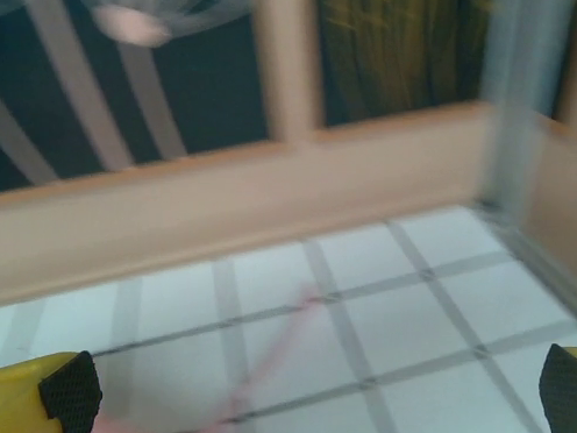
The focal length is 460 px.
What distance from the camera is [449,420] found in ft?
1.099

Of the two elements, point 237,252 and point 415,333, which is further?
point 237,252

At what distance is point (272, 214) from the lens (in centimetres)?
53.9

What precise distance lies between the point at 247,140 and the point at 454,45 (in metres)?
0.244

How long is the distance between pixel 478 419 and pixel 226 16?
0.395 metres

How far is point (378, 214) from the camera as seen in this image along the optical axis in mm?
559

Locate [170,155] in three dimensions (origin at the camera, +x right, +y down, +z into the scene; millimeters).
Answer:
(-121, -63, 477)

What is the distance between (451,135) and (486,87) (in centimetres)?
6.6

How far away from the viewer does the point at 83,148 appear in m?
0.454

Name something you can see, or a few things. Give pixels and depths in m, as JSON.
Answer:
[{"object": "thin pink strap", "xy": [276, 354], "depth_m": 0.403}]

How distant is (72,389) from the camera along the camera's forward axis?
0.286ft

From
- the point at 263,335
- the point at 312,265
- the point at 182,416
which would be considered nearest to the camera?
the point at 182,416

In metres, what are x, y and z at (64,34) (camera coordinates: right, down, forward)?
(-0.192, -0.157, 0.398)

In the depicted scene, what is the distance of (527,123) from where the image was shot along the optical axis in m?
0.506

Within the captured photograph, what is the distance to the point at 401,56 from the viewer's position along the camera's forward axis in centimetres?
47.3

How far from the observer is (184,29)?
16.34 inches

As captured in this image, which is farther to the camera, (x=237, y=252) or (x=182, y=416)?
(x=237, y=252)

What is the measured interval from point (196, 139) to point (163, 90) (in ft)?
0.191
